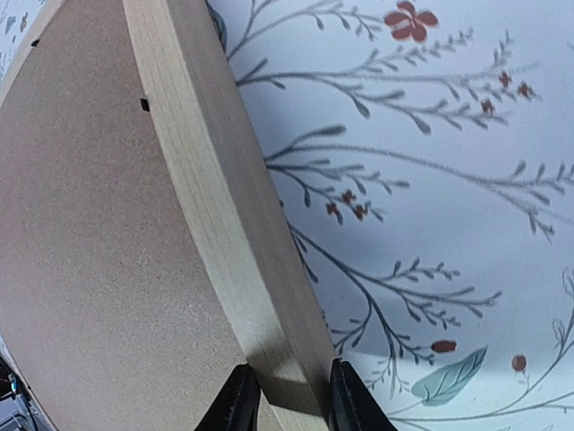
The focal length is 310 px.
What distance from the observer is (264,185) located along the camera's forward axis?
0.096 meters

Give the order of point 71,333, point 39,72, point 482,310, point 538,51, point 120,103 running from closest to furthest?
1. point 538,51
2. point 482,310
3. point 120,103
4. point 39,72
5. point 71,333

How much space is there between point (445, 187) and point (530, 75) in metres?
0.043

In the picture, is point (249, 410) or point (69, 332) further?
point (69, 332)

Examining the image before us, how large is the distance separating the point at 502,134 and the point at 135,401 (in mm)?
223

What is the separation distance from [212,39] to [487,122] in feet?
0.297

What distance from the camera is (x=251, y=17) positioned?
0.302ft

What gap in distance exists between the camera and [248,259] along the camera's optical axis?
0.264 ft

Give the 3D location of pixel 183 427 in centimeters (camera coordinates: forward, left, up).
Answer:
(14.3, 5.9, -12.0)

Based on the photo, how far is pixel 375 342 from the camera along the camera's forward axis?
100 millimetres

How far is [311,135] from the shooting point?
94 mm

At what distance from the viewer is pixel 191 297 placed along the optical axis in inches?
4.61

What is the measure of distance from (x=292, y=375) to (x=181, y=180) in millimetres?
64

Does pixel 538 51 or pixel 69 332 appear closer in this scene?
pixel 538 51

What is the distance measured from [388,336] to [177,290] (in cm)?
8.2

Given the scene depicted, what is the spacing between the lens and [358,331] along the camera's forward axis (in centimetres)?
10.1

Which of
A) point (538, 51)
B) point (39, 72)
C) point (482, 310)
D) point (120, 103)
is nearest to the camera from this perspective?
point (538, 51)

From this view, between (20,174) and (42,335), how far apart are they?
5.26 inches

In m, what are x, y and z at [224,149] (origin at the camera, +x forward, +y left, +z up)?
(0.083, 0.017, 0.018)

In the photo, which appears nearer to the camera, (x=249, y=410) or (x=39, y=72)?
(x=249, y=410)

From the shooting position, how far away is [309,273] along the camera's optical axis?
0.340 feet

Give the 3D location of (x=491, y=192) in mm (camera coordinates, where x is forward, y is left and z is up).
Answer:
(77, -58, 6)

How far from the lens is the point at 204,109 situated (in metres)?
0.080
